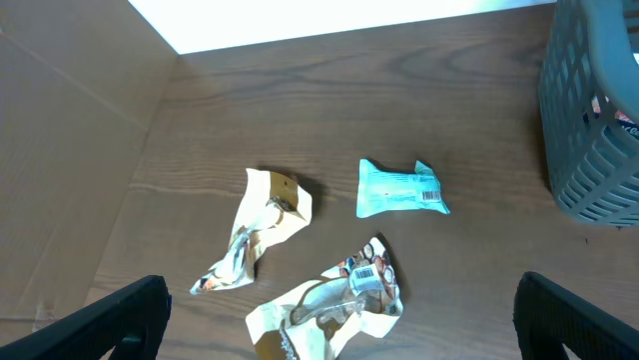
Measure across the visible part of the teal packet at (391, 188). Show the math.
True size ≈ 11.3 cm
Opposite edges: (357, 188), (440, 188)
Apparent size = 440 − 357 = 83 px
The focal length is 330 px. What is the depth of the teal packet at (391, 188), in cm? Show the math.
Distance = focal length × true size / apparent size = 330 × 11.3 / 83 = 44.9 cm
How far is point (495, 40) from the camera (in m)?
0.53
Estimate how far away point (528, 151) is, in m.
0.44
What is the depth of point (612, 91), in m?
0.18
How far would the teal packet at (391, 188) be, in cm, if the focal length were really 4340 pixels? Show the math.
Distance = focal length × true size / apparent size = 4340 × 11.3 / 83 = 590.9 cm
